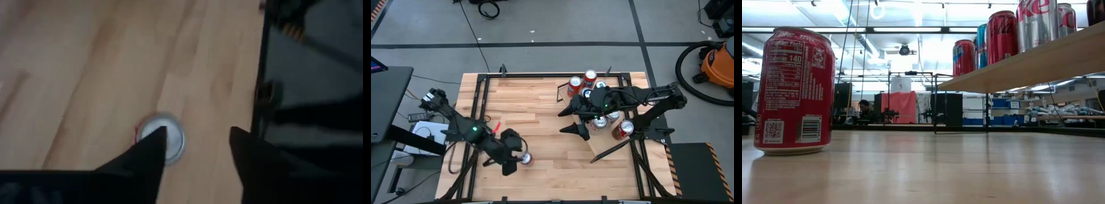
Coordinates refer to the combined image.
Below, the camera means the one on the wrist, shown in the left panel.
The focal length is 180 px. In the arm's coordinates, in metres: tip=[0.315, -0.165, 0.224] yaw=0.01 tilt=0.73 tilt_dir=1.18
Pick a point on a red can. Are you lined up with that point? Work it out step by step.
Red can: at (174, 138)
Going straight down, the gripper lands at: (145, 153)
Gap right in the image ≈ 0.013 m
Gap up in the image ≈ 0.011 m
Image right, in the arm's axes = (cos(yaw), sin(yaw)) = (cos(0.01), sin(0.01)) = (1.000, 0.010)
Image up, in the arm's axes = (-sin(yaw), cos(yaw)) = (-0.010, 1.000)
Move = gap right × image right + gap up × image up = 0.013 × (1.000, 0.010) + 0.011 × (-0.010, 1.000) = (0.013, 0.011) m
Target = tip + move = (0.315, -0.165) + (0.013, 0.011) = (0.328, -0.154) m
Distance to move = √(0.013² + 0.011²) = 0.017 m
Lined up (within 0.02 m)? 0.017 < 0.02, so yes
